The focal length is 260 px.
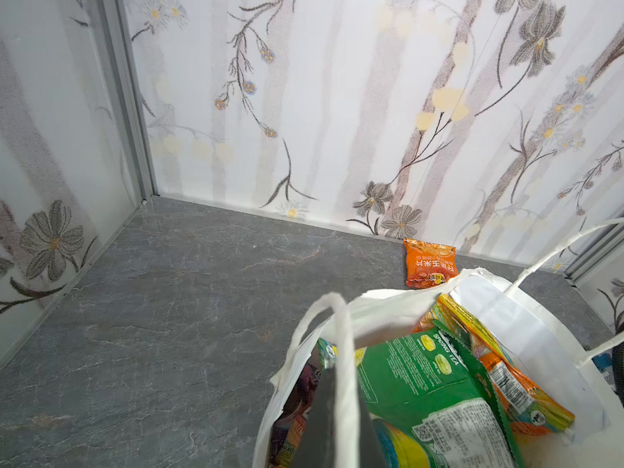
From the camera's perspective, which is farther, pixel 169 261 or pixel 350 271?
pixel 350 271

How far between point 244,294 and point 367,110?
400 millimetres

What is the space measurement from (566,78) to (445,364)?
0.592 m

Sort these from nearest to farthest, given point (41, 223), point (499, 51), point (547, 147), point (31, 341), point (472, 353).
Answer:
point (472, 353) → point (31, 341) → point (41, 223) → point (499, 51) → point (547, 147)

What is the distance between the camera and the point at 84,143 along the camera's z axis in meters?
0.452

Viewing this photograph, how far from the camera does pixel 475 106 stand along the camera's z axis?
494 millimetres

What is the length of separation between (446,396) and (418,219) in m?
0.514

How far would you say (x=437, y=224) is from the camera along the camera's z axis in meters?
0.665

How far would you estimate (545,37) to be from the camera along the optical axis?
0.418 m

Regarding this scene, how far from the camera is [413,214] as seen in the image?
649 mm

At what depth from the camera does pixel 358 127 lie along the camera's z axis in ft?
1.737

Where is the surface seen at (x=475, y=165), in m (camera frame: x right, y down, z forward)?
(0.384, -0.149, 0.568)

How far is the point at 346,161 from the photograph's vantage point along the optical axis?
1.886 ft

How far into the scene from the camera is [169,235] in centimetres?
52.4

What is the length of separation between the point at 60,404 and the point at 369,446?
1.344 ft

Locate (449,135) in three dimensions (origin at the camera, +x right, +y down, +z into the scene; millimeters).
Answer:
(300, -200, 530)

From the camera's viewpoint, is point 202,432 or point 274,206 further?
point 274,206
